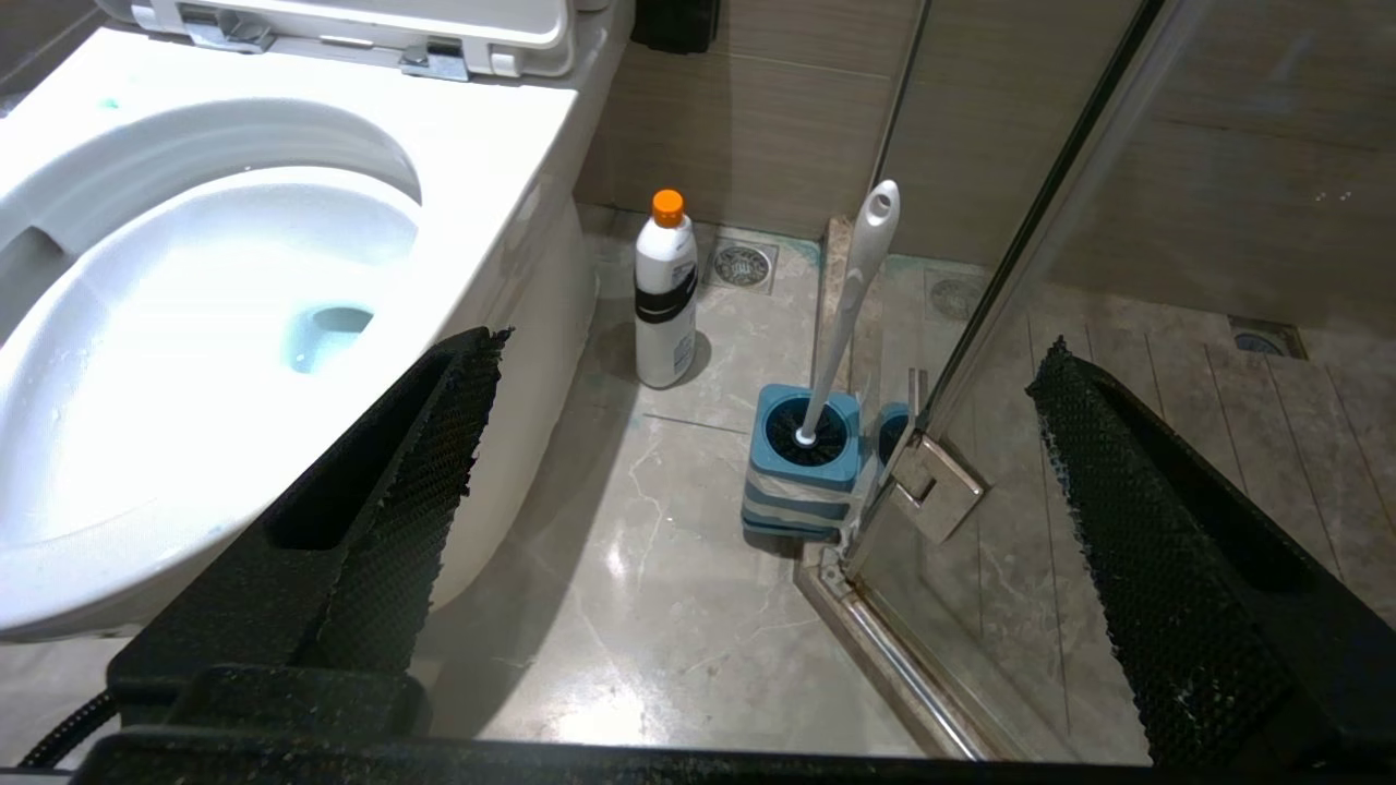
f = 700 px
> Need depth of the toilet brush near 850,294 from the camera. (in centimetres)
49.7 cm, roughly.
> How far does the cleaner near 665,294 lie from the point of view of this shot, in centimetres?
Maybe 74.9 cm.
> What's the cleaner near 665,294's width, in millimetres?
Approximately 69 mm.
